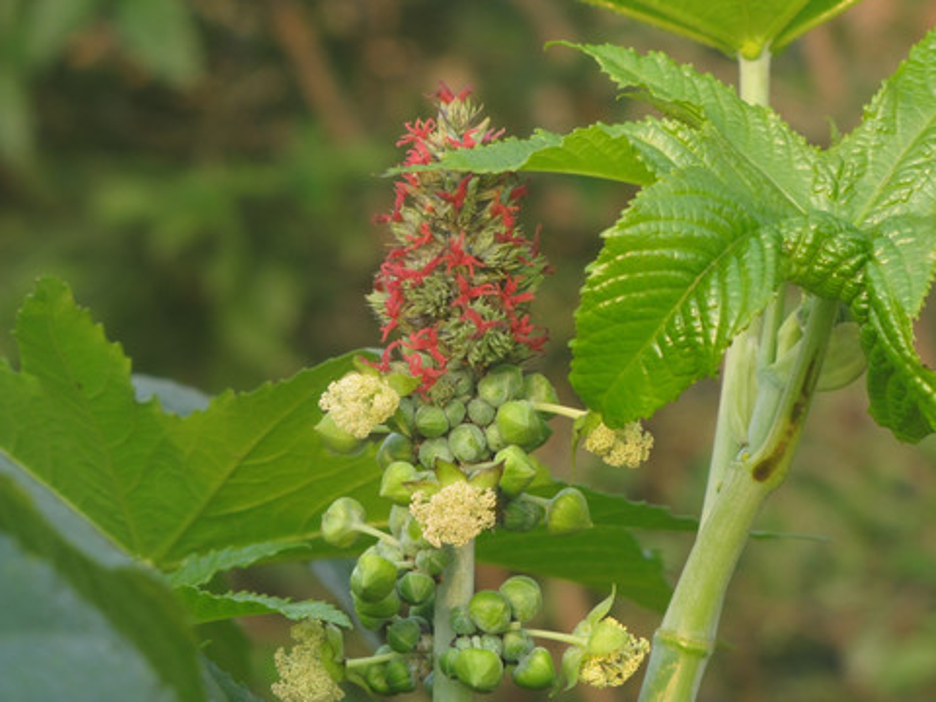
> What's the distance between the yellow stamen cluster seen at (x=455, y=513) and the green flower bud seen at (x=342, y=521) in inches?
approximately 1.7 inches
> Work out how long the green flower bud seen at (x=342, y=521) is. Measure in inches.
approximately 0.4 inches
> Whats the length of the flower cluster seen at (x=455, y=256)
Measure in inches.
approximately 2.2 inches
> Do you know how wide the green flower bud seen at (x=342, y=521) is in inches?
approximately 0.3 inches
